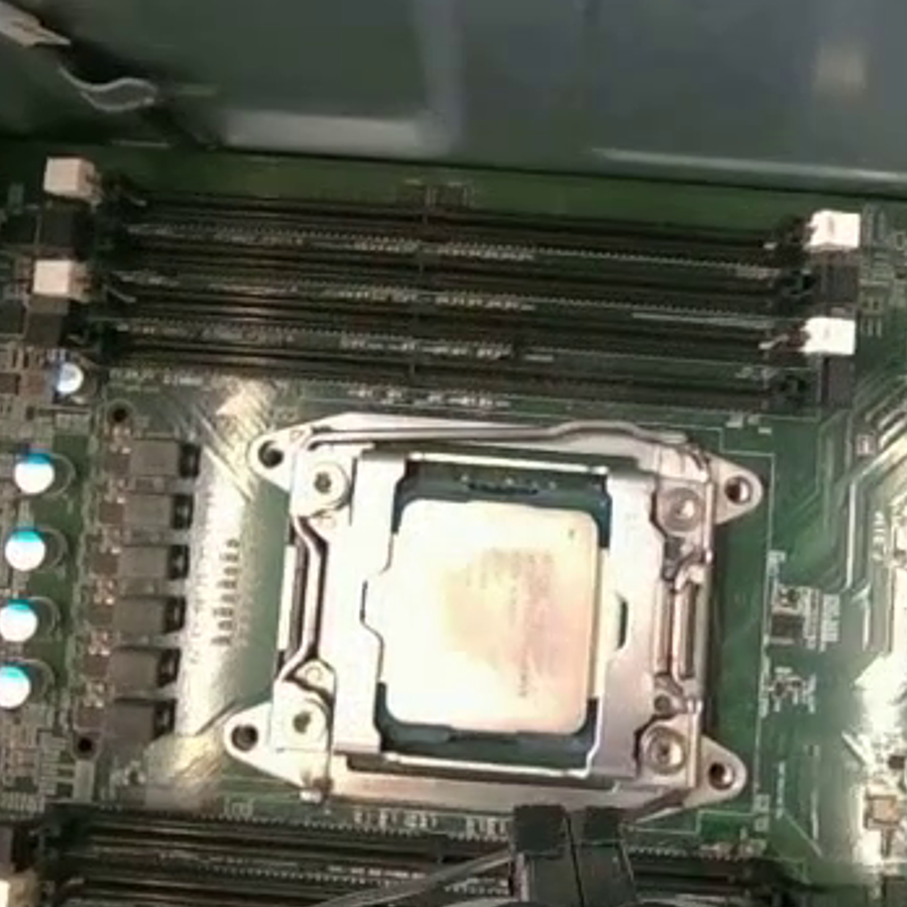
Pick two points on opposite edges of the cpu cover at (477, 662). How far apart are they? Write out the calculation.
True size ≈ 7.6 cm
Edge pixels: (468, 810), (493, 422)
Apparent size = √((493 − 468)² + (810 − 422)²) = 389 px
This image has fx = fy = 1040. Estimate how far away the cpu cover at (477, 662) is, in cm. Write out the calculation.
Distance = focal length × true size / apparent size = 1040 × 7.6 / 389 = 20.3 cm
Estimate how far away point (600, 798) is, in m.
0.20
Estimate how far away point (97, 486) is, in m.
0.21
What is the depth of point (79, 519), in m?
0.21
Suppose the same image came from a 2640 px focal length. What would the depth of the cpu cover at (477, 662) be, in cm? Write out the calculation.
Distance = focal length × true size / apparent size = 2640 × 7.6 / 389 = 51.6 cm
